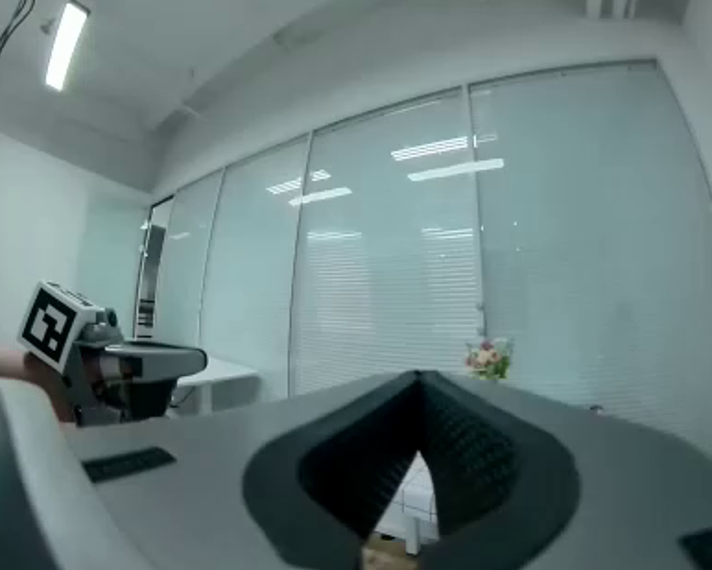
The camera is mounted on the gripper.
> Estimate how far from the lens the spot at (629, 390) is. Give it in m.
0.73
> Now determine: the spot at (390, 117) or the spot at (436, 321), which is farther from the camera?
spot at (390, 117)
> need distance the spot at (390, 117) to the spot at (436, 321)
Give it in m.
1.21
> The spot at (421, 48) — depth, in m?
1.37
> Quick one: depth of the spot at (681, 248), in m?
0.62
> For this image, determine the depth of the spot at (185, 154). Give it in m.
3.06
